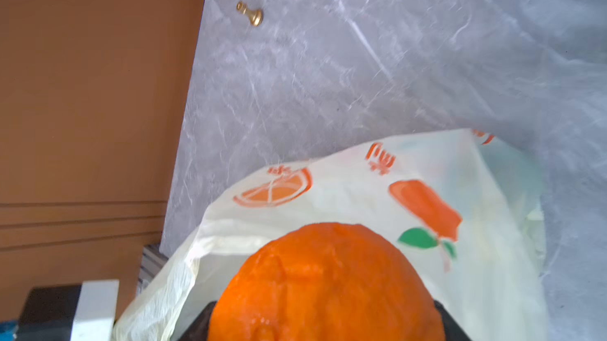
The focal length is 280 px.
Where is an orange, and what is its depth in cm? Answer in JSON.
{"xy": [325, 325], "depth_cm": 6.6}
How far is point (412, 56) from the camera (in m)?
0.364
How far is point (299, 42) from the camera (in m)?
0.472
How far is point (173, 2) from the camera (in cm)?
63.7
